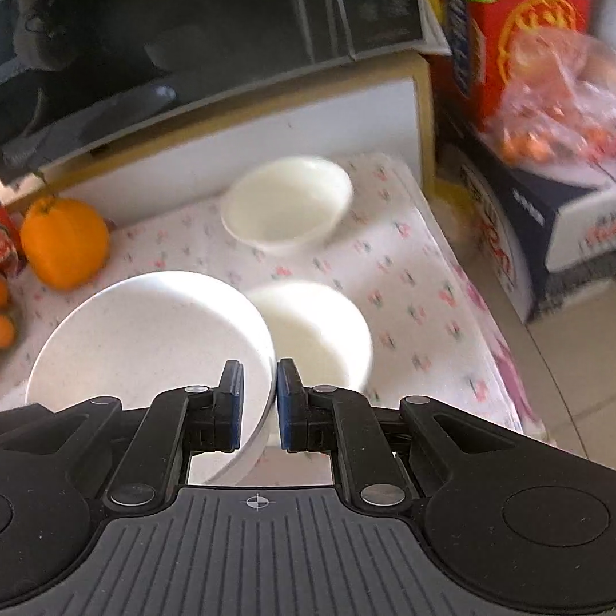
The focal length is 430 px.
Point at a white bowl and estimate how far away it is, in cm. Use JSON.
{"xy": [284, 209], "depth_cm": 40.4}
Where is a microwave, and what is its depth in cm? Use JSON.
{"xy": [106, 5], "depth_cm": 28.7}
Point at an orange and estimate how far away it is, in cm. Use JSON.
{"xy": [64, 235], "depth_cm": 38.0}
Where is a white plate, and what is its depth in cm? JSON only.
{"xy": [154, 333], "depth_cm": 17.6}
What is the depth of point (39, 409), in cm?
14.5
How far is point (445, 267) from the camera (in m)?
0.31
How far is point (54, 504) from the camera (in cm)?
4.9
